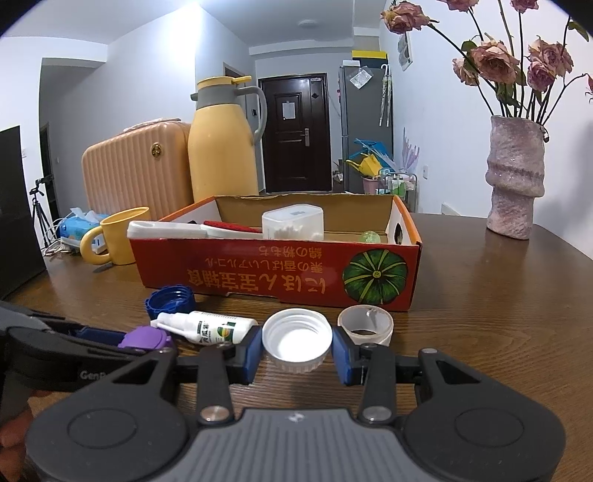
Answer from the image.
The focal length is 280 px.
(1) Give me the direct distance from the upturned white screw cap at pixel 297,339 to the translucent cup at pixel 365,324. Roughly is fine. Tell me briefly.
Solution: Just about 10 cm.
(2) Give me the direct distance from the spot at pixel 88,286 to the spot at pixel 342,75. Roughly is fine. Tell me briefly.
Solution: Just about 306 cm.
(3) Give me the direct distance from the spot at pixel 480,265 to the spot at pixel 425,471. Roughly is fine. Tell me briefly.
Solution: Just about 39 cm.
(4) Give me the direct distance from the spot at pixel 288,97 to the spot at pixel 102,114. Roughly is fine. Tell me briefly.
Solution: Just about 297 cm.
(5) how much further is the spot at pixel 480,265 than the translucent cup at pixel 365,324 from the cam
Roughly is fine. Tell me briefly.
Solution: Looks like 11 cm.
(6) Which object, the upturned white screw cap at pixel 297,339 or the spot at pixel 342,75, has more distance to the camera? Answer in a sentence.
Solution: The spot at pixel 342,75 is farther.
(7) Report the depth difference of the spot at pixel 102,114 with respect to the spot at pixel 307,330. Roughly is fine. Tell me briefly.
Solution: 225 cm farther.
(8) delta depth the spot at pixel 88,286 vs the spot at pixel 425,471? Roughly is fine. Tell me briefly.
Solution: Close to 30 cm.
